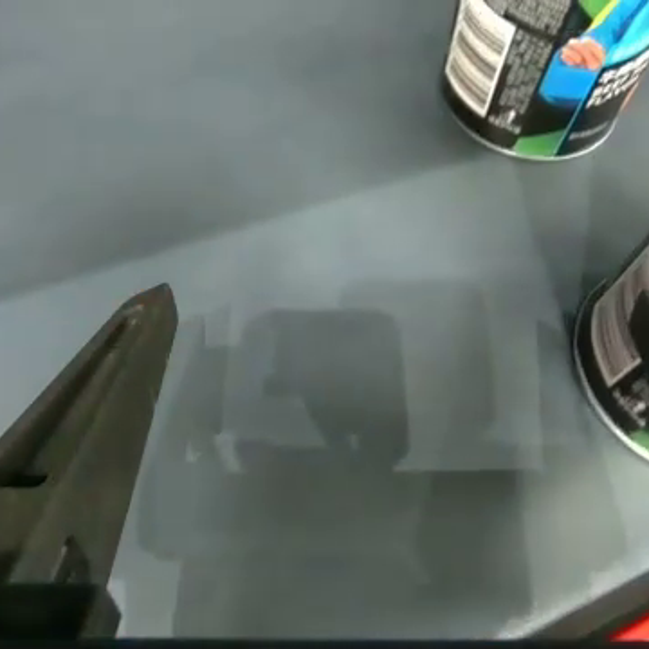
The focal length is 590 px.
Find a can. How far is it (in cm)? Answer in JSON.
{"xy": [550, 56], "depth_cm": 17.2}
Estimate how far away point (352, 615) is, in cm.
14.2
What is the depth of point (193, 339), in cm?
17.4
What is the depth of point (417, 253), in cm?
19.1
